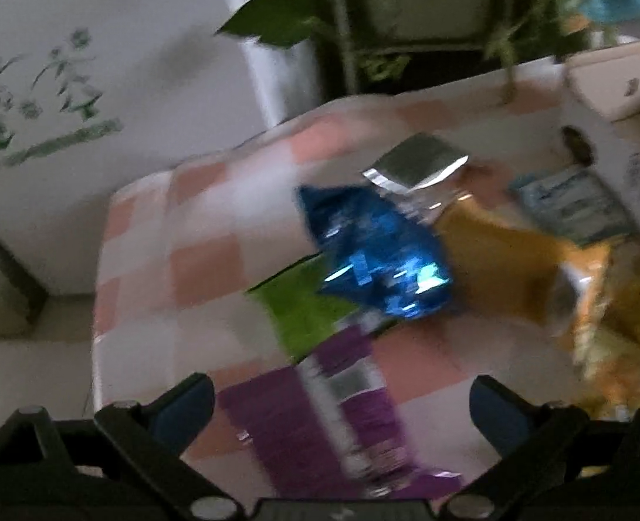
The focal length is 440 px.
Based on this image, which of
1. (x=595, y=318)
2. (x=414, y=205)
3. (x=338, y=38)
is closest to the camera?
(x=595, y=318)

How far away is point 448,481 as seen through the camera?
0.588 feet

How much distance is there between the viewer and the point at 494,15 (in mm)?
543

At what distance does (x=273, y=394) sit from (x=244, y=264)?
119 millimetres

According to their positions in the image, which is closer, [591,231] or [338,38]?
[591,231]

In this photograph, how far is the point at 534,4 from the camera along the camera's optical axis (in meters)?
0.342

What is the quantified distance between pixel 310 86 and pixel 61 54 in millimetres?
338

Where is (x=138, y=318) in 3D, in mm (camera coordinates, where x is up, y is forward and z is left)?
(-42, 303, 136)

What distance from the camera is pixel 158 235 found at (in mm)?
357

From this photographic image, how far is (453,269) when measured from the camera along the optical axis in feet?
0.784

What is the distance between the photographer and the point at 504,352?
0.234m

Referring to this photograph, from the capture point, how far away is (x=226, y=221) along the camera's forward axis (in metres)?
0.343

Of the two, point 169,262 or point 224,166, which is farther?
point 224,166

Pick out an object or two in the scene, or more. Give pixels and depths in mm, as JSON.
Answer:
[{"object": "white fridge", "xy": [54, 58], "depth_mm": 333}, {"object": "orange bag", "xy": [518, 269], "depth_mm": 212}, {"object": "purple snack packet", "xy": [324, 410], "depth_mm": 203}]

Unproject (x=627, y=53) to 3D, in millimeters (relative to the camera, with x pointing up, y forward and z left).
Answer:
(182, 274, -261)

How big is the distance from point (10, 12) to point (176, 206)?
0.878 feet

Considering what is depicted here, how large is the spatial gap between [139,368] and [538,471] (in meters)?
0.271

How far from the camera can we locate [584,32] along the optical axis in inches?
13.20
